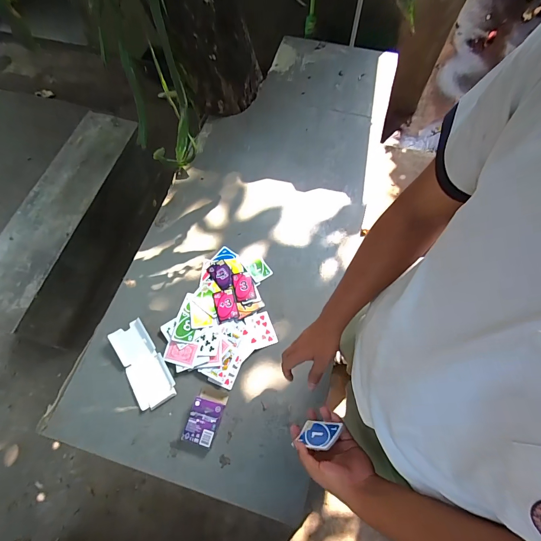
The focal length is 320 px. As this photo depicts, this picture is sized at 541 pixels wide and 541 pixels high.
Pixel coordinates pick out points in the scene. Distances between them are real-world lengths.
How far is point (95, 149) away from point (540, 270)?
5.474 feet

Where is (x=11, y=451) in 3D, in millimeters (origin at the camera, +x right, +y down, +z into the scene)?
(-1049, 731, 1284)

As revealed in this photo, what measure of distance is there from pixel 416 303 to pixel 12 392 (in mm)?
1692

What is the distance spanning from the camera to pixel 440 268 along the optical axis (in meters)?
0.303

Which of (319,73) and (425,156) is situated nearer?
(319,73)

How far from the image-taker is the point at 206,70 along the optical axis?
0.995 m

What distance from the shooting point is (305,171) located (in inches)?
41.06

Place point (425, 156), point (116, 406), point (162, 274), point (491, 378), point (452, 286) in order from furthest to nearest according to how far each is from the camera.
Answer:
point (425, 156)
point (162, 274)
point (116, 406)
point (452, 286)
point (491, 378)

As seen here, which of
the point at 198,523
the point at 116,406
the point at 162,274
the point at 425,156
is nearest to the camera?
the point at 116,406

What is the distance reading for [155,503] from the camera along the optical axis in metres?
1.215

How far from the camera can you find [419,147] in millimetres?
2047

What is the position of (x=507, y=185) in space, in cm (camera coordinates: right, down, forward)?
(17.5, -6.3, 23.3)

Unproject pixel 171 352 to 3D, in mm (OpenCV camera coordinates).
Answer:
(-243, 202, 777)

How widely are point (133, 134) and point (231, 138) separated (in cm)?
65.8

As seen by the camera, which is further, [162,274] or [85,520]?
[85,520]

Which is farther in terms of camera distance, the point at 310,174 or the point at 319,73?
the point at 319,73

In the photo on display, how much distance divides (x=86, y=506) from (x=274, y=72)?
1.843 metres

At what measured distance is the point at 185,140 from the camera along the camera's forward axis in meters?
0.823

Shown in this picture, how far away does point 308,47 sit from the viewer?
4.241 ft

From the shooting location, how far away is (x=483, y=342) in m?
0.244

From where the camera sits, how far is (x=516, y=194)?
22.7 centimetres

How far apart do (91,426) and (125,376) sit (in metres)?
0.125

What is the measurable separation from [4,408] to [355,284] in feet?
5.251
